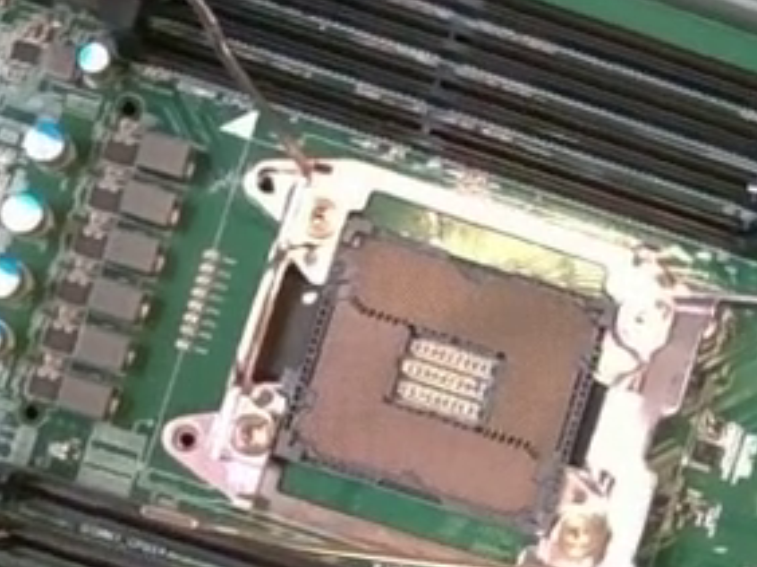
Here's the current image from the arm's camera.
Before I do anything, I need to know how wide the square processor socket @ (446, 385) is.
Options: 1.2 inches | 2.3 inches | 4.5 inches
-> 2.3 inches
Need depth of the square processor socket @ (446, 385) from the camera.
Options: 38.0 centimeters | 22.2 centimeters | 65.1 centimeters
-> 22.2 centimeters
